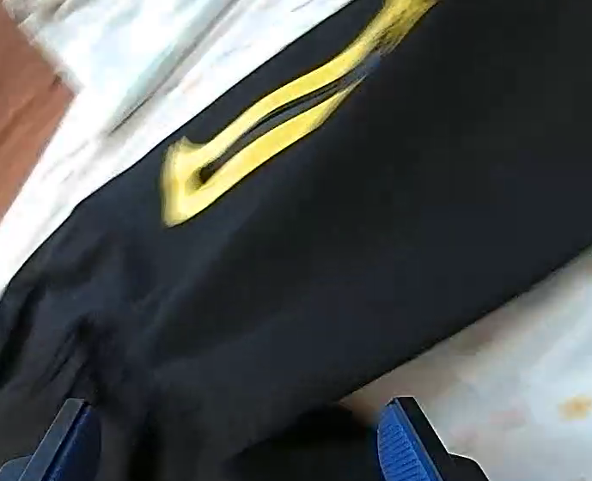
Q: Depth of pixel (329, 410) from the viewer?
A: Approximately 158 millimeters.
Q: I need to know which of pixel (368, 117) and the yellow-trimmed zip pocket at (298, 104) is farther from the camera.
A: The yellow-trimmed zip pocket at (298, 104).
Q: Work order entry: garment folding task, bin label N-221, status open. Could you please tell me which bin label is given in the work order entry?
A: N-221
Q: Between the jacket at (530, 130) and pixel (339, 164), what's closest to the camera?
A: The jacket at (530, 130).
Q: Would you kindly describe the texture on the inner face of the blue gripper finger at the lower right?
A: Fine ridges
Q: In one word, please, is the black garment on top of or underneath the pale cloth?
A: Top
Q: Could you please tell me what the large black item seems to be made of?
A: Fabric
